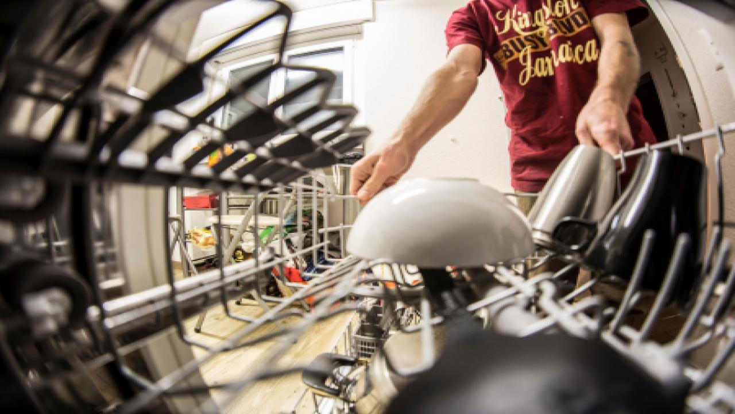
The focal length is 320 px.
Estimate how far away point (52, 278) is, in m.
0.16
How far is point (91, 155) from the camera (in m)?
0.16
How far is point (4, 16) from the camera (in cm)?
12.9
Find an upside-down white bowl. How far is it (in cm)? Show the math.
Location: (441, 225)
Edge pixels: (354, 224), (529, 227)
Apparent span = sqrt((529 - 354)^2 + (227 - 224)^2) = 175 px
Physical span: about 13.2 cm
Depth = focal length * physical span / apparent span = 320 * 13.2 / 175 = 24.1 cm
